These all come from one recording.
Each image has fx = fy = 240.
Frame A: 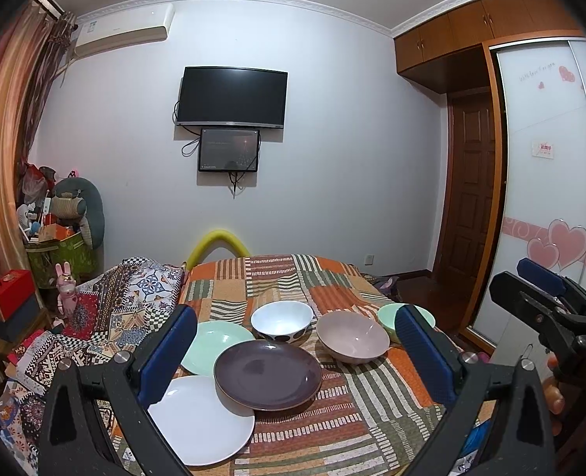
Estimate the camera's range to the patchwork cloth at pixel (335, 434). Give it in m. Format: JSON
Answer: {"estimate_m": 0.26}
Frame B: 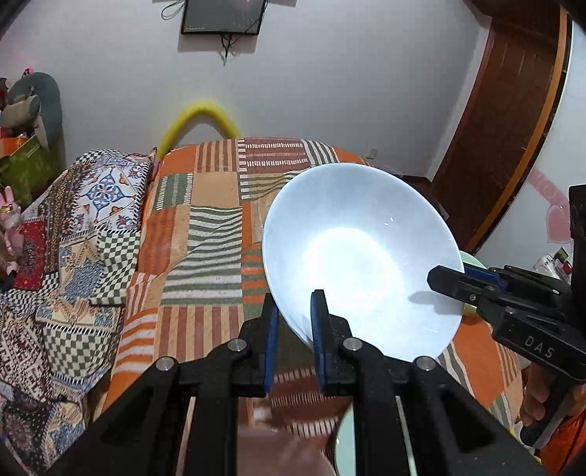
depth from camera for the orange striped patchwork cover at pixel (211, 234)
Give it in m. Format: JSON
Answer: {"estimate_m": 0.47}
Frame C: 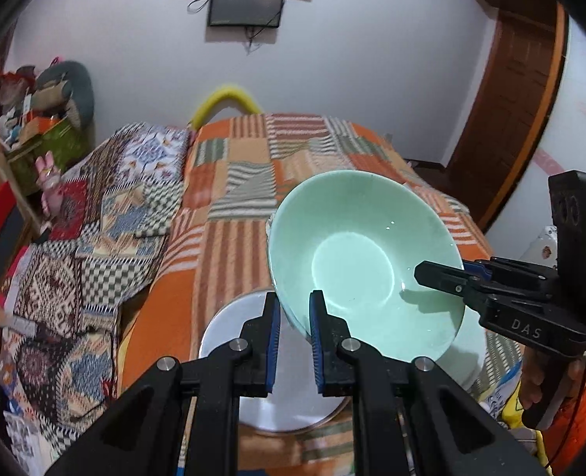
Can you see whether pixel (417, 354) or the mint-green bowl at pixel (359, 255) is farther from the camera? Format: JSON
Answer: {"estimate": "mint-green bowl at pixel (359, 255)"}
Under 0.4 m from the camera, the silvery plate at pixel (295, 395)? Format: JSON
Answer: {"estimate": true}
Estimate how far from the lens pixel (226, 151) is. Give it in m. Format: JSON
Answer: {"estimate_m": 0.64}
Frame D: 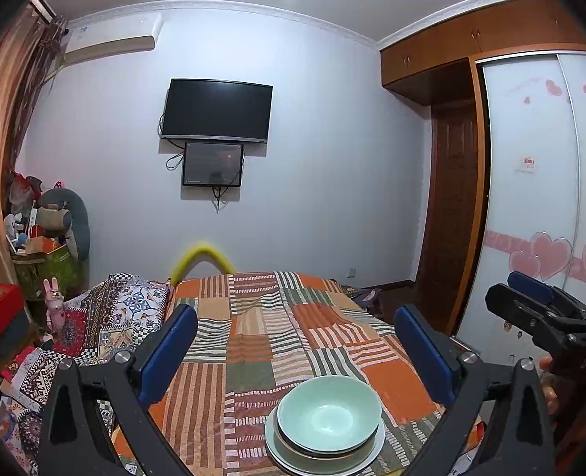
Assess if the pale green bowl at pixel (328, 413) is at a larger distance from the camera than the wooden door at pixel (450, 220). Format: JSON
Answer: {"estimate": false}
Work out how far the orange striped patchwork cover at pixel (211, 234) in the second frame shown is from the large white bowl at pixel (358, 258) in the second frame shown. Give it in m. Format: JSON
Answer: {"estimate_m": 0.36}
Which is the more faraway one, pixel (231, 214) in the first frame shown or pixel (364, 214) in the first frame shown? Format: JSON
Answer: {"estimate": "pixel (364, 214) in the first frame shown"}
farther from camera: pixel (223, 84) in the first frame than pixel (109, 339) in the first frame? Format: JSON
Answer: {"estimate": true}
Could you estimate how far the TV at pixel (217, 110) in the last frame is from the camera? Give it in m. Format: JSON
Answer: {"estimate_m": 1.37}
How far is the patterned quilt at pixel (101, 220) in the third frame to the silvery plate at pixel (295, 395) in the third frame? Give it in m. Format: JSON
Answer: {"estimate_m": 0.64}
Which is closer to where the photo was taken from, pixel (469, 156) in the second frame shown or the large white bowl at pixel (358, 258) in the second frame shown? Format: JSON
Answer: {"estimate": "large white bowl at pixel (358, 258) in the second frame shown"}
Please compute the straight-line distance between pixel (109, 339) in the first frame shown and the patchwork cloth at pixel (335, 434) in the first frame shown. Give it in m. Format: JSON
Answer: {"estimate_m": 0.73}
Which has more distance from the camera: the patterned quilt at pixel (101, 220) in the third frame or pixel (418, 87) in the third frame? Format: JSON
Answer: {"estimate": "pixel (418, 87) in the third frame"}
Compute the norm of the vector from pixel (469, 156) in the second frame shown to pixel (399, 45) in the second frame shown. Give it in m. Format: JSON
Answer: {"estimate_m": 1.16}
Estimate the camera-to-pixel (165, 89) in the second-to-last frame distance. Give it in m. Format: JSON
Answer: {"estimate_m": 1.07}
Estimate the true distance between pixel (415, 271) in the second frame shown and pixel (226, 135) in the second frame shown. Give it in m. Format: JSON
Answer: {"estimate_m": 1.38}
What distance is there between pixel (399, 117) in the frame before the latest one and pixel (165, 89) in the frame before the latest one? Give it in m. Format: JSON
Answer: {"estimate_m": 1.73}
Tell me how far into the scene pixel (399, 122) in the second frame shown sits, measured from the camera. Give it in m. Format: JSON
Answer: {"estimate_m": 1.63}
